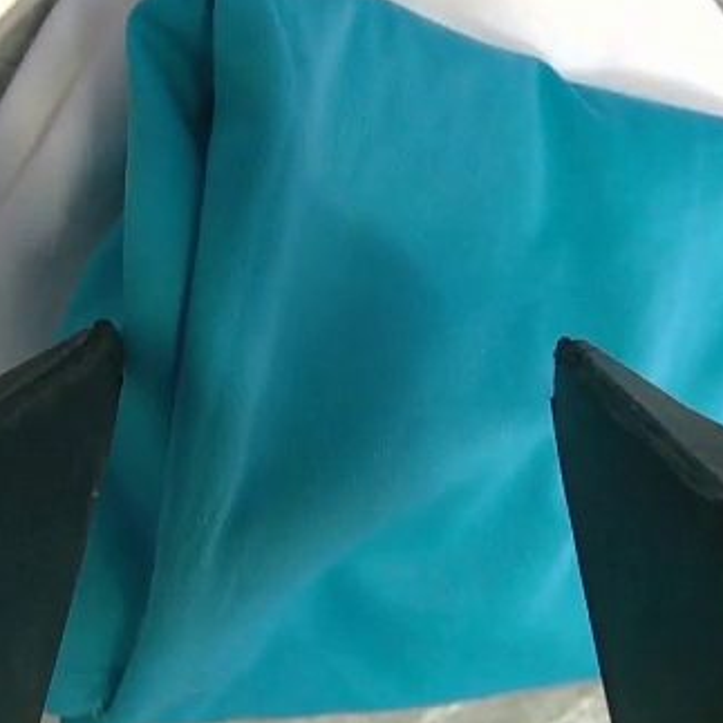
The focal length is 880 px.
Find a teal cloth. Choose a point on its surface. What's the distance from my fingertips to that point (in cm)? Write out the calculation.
Where the fingertips would meet: at (335, 351), depth ≈ 14.9 cm
Teal cloth: at (381, 207), depth ≈ 17.9 cm
Forward = object depth - fingertip depth = 17.9 - 14.9 = 3.0 cm
Right of the fingertips ≈ 0.8 cm
Down from the fingertips ≈ -2.6 cm
Straight-line distance = √(forward² + right² + down²) = √(3.0² + 0.8² + (-2.6)²) = 4.0 cm
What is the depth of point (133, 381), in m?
0.161
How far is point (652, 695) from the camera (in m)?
0.095
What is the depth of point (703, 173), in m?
0.243
